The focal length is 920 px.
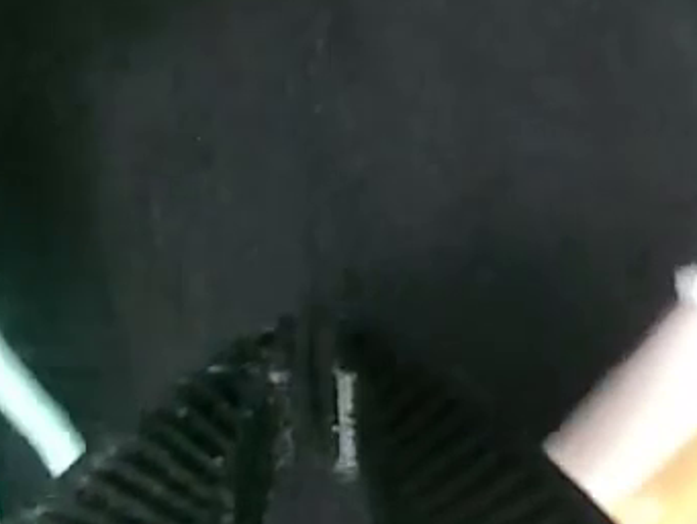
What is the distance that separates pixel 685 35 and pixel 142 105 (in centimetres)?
6.6

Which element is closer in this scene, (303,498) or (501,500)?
(501,500)

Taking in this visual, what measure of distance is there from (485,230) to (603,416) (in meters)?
0.032

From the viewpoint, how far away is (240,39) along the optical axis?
0.363 ft

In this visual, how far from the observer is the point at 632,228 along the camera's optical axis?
0.117 meters

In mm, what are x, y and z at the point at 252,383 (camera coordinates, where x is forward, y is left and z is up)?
(118, 12, -15)

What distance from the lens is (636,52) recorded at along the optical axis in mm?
106

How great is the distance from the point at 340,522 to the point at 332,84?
69 mm

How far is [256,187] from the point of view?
0.120 meters

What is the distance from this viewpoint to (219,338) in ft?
0.431

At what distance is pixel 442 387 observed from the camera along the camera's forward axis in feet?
0.384

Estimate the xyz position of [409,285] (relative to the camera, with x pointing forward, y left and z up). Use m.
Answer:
(0.124, -0.008, -0.003)

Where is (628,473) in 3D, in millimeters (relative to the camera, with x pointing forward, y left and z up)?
(127, -39, -30)

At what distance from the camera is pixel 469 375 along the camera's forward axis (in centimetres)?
13.1

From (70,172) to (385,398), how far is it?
0.050 m

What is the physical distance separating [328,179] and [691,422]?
0.193ft

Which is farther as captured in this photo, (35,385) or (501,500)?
(35,385)

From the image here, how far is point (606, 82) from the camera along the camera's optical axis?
108 millimetres

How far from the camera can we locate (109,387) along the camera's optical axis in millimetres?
137
